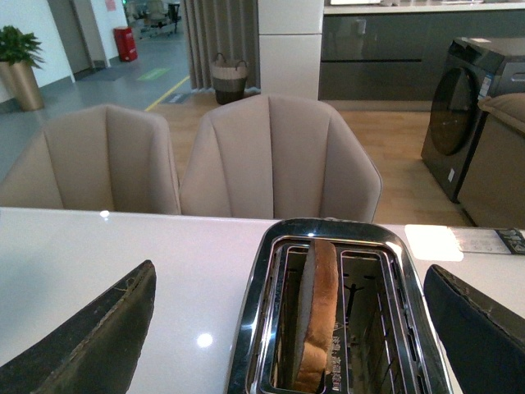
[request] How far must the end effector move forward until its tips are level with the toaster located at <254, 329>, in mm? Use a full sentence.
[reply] The along-axis distance from the fingertips to the toaster located at <254, 329> works out to 94 mm.
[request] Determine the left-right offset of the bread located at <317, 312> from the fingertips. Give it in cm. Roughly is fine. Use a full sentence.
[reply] Laterally, the bread located at <317, 312> lies away from the gripper tips by 3 cm to the right.
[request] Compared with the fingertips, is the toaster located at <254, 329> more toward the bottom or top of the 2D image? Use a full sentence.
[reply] The toaster located at <254, 329> is closer to the bottom edge than the fingertips.
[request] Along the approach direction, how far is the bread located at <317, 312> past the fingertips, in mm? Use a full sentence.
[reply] Looking down the gripper's axis, the fingertips are behind the bread located at <317, 312> by 80 mm.
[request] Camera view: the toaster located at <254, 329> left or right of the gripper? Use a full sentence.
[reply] To line up with the toaster located at <254, 329>, the gripper must shift left.
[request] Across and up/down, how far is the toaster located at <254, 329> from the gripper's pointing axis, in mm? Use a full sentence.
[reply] The gripper should go 14 mm to the left and 145 mm down.
